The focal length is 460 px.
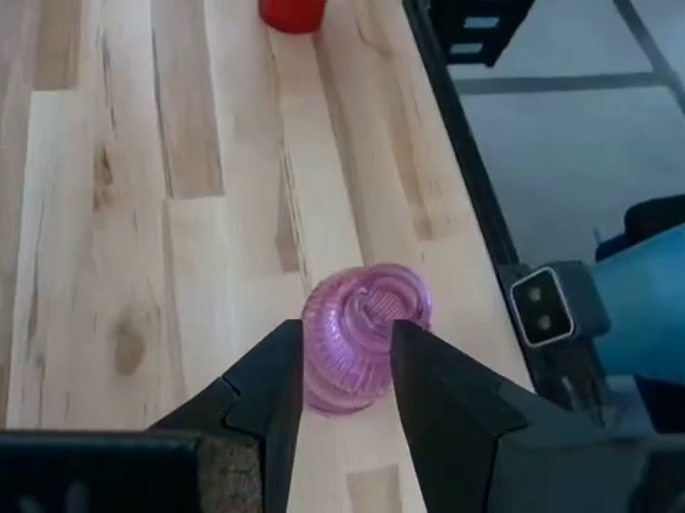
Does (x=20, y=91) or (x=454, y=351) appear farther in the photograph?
(x=20, y=91)

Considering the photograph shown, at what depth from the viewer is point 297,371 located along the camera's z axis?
0.085 m

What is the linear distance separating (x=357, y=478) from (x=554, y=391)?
0.143 metres

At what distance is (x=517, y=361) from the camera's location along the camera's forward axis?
31.8 centimetres

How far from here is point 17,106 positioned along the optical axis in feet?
1.050

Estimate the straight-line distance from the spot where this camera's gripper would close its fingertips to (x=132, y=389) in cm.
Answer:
20.5

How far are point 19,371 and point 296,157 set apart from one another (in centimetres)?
22.9

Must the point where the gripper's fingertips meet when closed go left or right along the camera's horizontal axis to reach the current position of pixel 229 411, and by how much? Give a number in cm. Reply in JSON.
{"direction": "left", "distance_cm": 1.8}

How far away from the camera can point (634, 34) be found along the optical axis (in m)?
2.080

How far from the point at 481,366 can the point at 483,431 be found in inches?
0.72

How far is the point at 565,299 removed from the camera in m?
0.281

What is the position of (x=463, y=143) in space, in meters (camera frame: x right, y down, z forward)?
(0.099, -0.093, 0.388)

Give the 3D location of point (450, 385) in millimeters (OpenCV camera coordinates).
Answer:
(17, 20, 74)

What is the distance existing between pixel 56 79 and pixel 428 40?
0.320 m

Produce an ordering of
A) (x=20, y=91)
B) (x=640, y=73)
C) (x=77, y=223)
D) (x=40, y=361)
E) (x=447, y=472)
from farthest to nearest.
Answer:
1. (x=640, y=73)
2. (x=20, y=91)
3. (x=77, y=223)
4. (x=40, y=361)
5. (x=447, y=472)

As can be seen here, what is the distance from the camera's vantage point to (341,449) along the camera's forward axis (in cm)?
27.1

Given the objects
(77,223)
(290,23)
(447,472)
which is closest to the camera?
(447,472)

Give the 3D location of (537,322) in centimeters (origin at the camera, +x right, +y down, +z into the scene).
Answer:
(12.3, 4.2, 30.1)

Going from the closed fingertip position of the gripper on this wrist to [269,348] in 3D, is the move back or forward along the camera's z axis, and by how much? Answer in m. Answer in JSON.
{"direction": "back", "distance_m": 0.024}

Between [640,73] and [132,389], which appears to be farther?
[640,73]

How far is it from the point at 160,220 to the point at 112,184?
44mm

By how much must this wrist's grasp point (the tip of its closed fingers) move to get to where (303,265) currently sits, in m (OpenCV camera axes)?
(-0.030, -0.014, 0.205)

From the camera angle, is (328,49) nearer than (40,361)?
No

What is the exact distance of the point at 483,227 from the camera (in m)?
0.357

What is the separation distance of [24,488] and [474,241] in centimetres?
34.1

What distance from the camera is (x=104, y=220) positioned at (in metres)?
0.299

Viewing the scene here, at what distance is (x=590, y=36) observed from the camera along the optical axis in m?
2.015
